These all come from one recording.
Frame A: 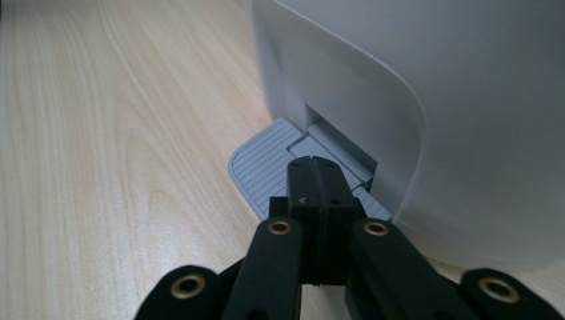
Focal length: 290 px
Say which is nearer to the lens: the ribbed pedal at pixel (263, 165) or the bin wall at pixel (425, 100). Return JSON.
{"result": "bin wall"}
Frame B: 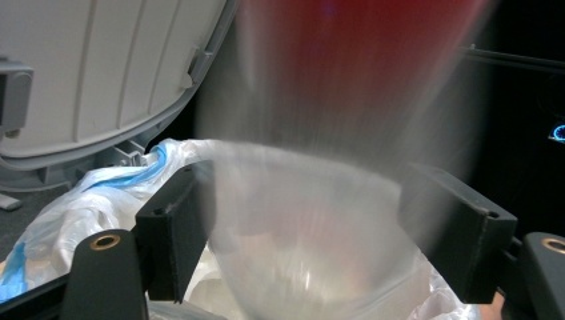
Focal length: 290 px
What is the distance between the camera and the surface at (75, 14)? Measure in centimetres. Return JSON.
{"result_cm": 11.8}
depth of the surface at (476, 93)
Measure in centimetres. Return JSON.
{"result_cm": 117.9}
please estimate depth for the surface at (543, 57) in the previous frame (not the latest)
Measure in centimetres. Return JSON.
{"result_cm": 4.5}
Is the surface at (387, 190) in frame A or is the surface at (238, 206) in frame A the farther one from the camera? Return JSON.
{"result": "surface at (238, 206) in frame A"}
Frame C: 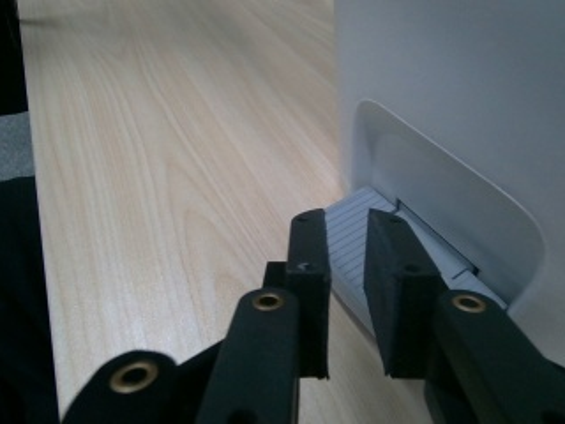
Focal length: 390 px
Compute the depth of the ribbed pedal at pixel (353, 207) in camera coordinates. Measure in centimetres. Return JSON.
{"result_cm": 14.7}
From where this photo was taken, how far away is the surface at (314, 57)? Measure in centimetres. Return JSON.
{"result_cm": 28.3}
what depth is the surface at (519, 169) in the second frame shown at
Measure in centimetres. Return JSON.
{"result_cm": 119.2}
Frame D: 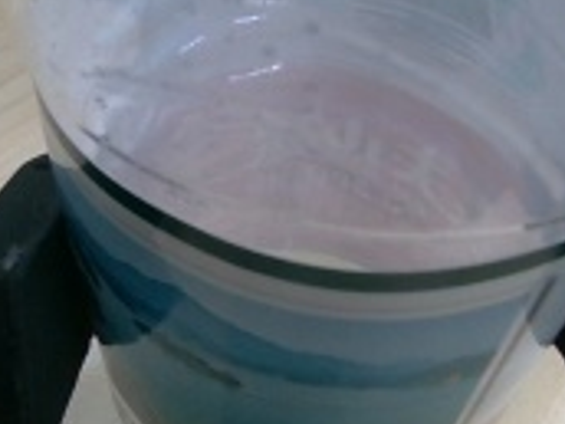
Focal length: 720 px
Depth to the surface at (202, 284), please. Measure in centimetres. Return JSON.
{"result_cm": 6.3}
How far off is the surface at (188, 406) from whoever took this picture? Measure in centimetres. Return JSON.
{"result_cm": 7.7}
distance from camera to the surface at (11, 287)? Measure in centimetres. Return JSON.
{"result_cm": 6.9}
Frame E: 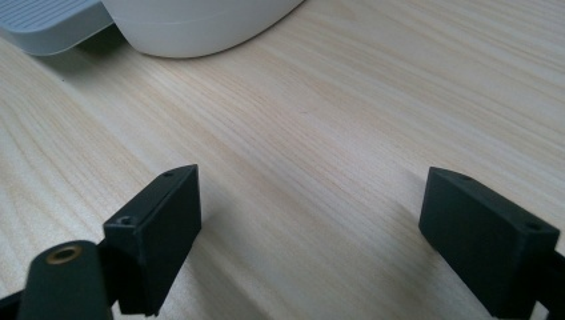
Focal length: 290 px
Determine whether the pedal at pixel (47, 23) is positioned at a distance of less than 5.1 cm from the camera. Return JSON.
{"result": false}
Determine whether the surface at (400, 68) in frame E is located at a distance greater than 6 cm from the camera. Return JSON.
{"result": true}
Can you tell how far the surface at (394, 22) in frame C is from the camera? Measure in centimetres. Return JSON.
{"result_cm": 9.8}
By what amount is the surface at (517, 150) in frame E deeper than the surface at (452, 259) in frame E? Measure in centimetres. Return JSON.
{"result_cm": 4.1}
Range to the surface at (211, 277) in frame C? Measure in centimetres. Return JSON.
{"result_cm": 16.8}
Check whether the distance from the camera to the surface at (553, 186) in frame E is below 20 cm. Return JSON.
{"result": true}
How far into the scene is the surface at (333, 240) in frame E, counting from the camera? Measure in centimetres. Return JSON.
{"result_cm": 9.9}
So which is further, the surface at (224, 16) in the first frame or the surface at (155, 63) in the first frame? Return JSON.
{"result": "surface at (224, 16) in the first frame"}
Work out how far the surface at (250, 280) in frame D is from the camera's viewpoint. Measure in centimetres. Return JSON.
{"result_cm": 6.1}
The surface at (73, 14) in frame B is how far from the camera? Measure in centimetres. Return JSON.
{"result_cm": 11.7}
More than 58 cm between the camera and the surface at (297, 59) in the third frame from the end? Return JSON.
{"result": false}
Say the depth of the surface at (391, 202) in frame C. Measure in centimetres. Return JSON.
{"result_cm": 14.9}
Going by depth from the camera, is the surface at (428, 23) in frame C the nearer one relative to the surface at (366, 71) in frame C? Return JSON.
{"result": true}
